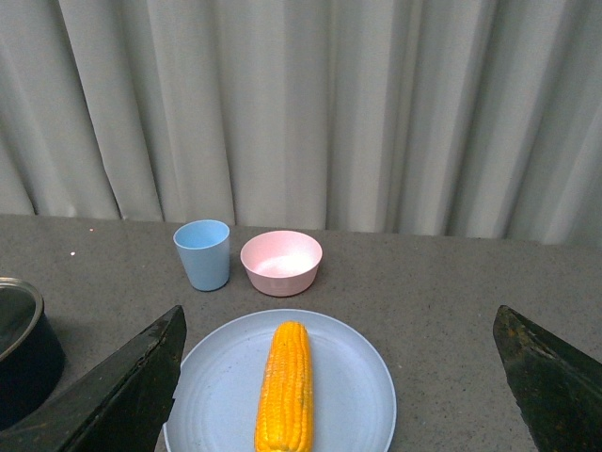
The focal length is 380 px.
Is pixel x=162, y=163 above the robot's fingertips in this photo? yes
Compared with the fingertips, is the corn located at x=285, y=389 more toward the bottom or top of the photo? bottom
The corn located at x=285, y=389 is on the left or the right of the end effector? left
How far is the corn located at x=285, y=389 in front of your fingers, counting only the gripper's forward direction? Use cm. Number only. 15.1
